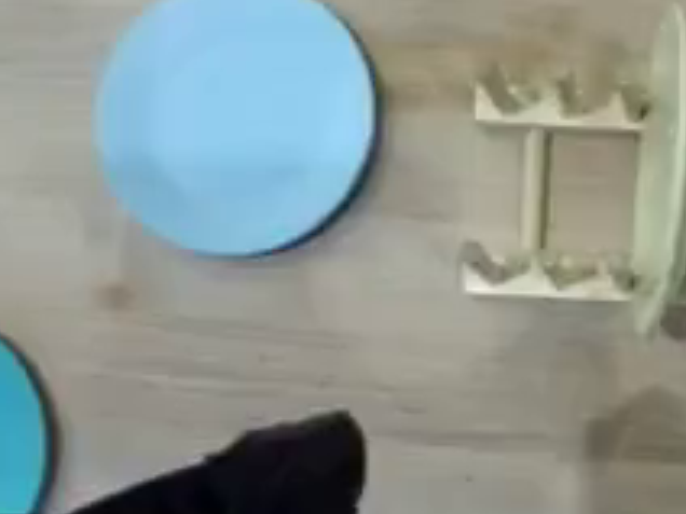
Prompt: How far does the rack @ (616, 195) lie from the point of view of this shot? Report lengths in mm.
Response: 467 millimeters

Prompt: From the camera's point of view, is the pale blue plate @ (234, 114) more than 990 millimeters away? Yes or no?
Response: No

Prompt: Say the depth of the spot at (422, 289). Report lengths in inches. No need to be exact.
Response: 19 inches

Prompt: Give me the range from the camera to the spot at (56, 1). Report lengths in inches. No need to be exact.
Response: 21 inches

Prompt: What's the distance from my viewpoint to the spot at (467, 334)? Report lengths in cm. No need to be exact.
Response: 48 centimeters

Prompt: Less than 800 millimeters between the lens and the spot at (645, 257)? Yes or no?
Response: Yes

